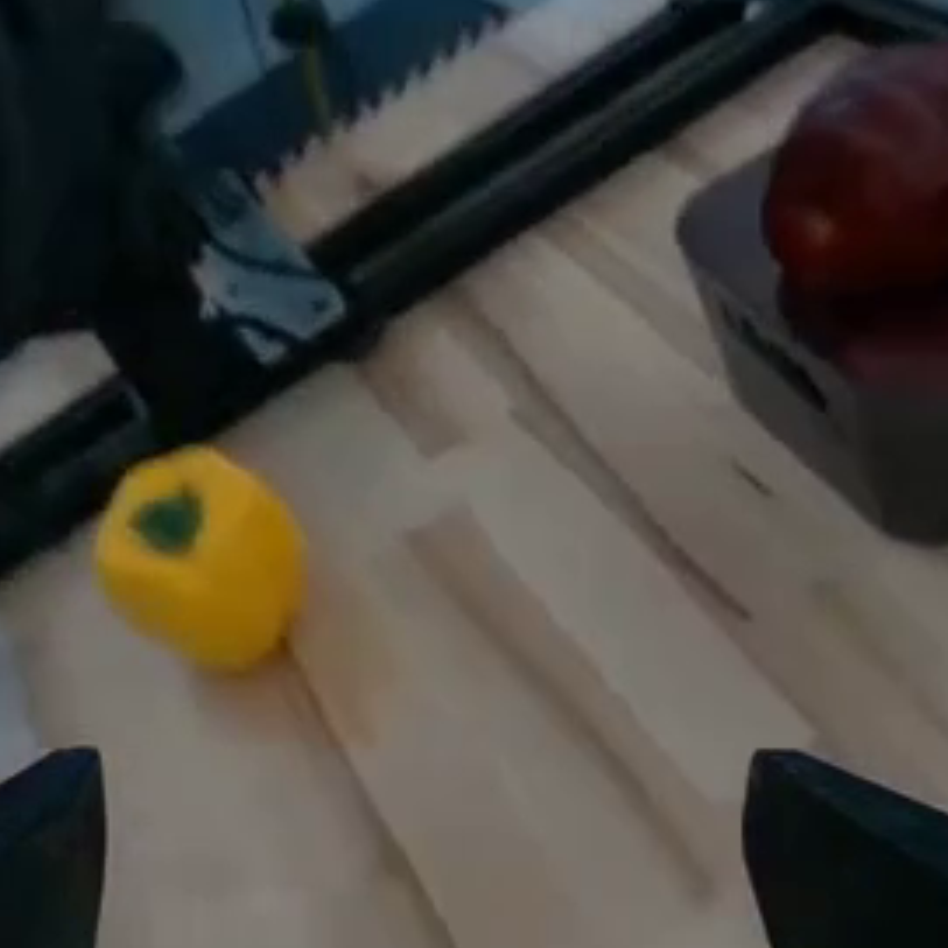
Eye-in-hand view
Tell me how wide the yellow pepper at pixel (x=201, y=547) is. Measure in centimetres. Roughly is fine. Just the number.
8
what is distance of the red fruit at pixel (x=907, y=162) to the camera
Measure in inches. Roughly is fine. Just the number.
13
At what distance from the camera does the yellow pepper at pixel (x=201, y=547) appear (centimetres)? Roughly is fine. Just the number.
43
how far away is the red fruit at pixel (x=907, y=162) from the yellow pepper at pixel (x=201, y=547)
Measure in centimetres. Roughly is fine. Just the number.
26
